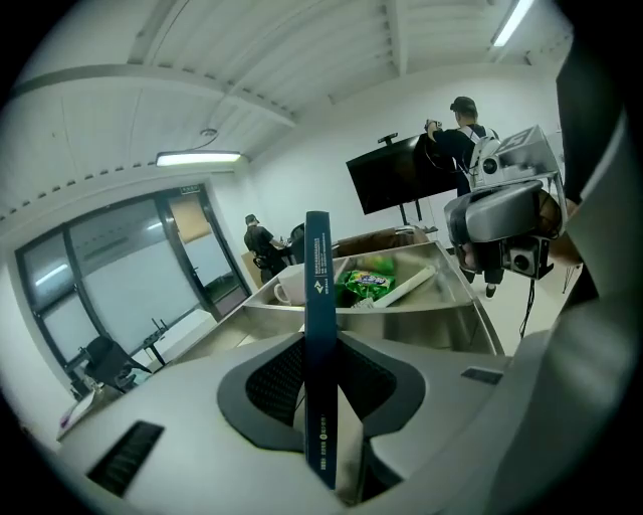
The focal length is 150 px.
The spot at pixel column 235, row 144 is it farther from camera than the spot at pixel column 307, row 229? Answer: Yes.
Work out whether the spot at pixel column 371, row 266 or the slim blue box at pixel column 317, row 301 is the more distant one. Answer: spot at pixel column 371, row 266
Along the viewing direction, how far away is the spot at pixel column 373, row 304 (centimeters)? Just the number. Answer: 26.0
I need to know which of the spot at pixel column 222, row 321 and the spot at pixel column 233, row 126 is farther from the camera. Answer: spot at pixel column 233, row 126
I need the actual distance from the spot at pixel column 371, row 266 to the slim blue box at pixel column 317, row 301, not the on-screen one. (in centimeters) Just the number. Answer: 32.9
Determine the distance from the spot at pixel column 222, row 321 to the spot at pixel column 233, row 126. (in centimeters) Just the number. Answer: 285.3
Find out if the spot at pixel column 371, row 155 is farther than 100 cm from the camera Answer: Yes.
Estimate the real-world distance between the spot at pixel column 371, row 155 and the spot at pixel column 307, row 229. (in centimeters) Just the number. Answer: 231.4
